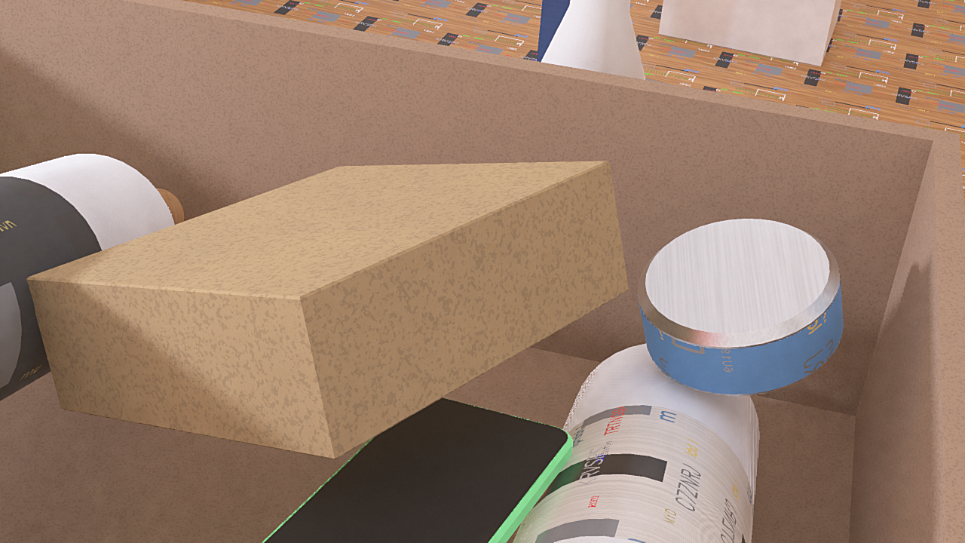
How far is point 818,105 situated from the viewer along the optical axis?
290.4cm

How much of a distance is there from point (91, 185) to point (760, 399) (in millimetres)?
365

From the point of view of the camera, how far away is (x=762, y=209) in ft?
2.199

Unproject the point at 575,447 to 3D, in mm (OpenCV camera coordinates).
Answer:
(36, 69, 526)

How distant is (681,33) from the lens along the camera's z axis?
123.75 inches

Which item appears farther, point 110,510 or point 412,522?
point 110,510

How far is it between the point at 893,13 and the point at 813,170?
2.916m

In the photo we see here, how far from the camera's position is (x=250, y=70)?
2.314 feet

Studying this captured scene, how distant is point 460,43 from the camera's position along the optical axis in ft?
10.023

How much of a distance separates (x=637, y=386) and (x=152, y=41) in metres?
0.327

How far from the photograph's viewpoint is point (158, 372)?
1.569ft

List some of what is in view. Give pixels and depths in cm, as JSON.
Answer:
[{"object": "box", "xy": [332, 300], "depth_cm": 42.6}, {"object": "can", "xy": [741, 307], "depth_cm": 55.1}]

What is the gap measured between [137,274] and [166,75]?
26.1 cm

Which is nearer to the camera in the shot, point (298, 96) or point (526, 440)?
point (526, 440)

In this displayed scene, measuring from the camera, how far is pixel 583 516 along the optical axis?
45.6 centimetres

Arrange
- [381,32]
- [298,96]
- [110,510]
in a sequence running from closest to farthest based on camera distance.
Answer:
[110,510]
[298,96]
[381,32]

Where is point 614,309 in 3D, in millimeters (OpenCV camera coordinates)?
(71, 21, 725)

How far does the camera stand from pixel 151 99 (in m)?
0.731
